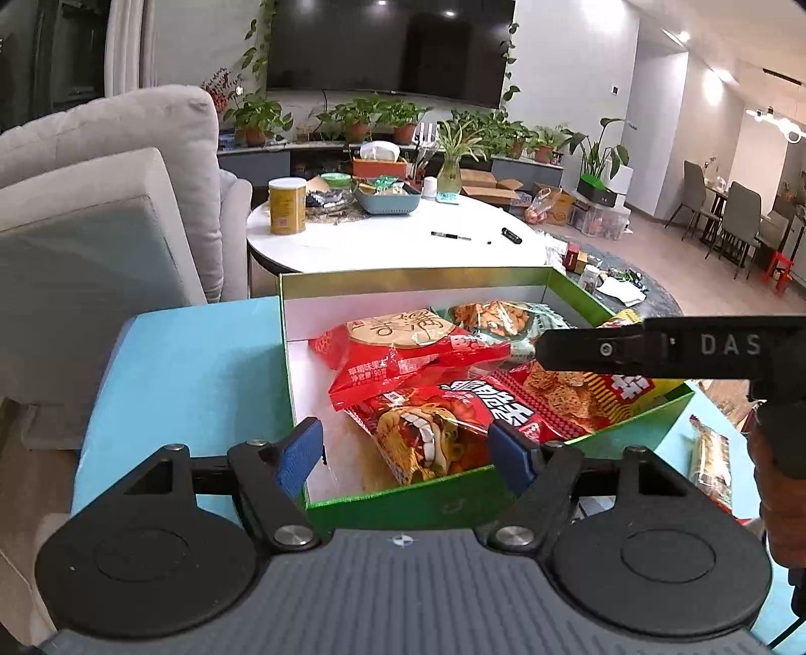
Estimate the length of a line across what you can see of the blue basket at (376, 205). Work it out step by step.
Physical size ~ 16.2 cm
Opposite edges: (357, 201), (420, 198)
Size in pixels = sqrt((420 - 357)**2 + (201 - 198)**2) = 63 px
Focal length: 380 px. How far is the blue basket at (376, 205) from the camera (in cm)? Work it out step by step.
Depth = focal length * physical size / size in pixels = 380 * 16.2 / 63 = 97.7 cm
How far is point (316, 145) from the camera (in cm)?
197.0
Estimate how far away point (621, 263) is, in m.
1.13
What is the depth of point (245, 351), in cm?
31.5
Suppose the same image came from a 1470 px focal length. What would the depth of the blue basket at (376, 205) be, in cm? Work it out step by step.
Depth = focal length * physical size / size in pixels = 1470 * 16.2 / 63 = 378.0 cm
